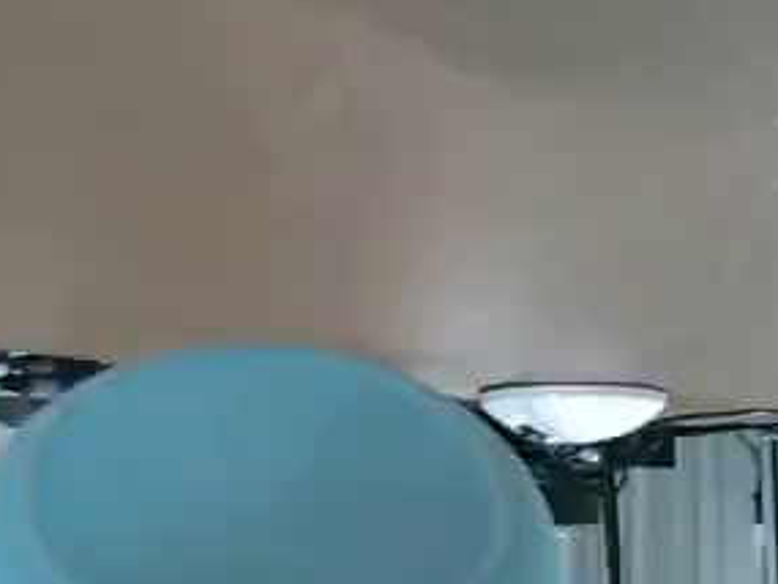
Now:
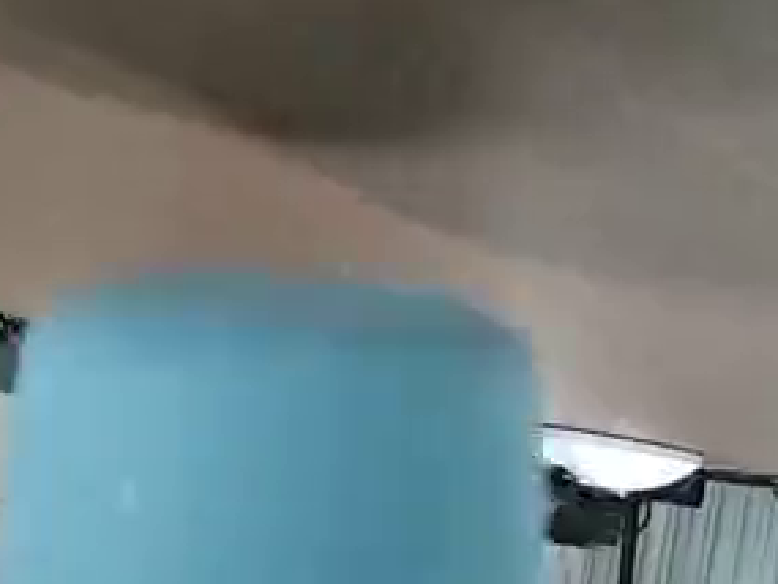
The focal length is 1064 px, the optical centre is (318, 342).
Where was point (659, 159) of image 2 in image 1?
out of view
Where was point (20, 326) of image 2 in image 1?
out of view
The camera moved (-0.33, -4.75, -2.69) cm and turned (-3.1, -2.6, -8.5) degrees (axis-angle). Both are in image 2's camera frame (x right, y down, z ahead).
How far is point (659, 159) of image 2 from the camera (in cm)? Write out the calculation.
In image 1: out of view, so can't triangulate
Estimated depth ~ 12.5 cm
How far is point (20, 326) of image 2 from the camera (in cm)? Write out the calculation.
In image 1: out of view, so can't triangulate
Estimated depth ~ 72.4 cm
